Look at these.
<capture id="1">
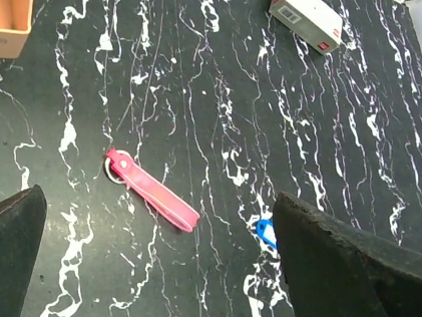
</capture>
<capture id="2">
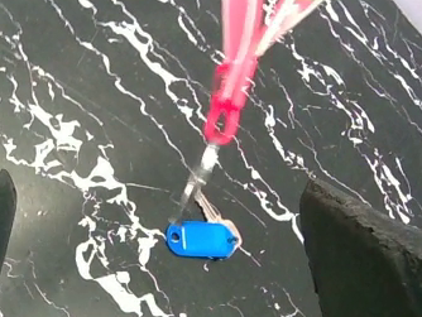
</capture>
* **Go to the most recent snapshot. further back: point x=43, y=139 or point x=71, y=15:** Point x=71, y=15.
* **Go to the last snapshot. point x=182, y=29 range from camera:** 39.1cm.
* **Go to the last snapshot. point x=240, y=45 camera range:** 13.7cm.
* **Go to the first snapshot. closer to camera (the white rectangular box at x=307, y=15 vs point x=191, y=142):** Point x=191, y=142.
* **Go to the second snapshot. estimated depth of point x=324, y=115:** 45.2cm.
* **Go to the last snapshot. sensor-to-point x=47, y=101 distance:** 29.6cm.
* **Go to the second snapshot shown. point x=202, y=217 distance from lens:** 33.1cm.
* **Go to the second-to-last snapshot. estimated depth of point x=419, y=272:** 7.3cm.
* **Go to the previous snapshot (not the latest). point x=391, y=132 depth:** 66.4cm.
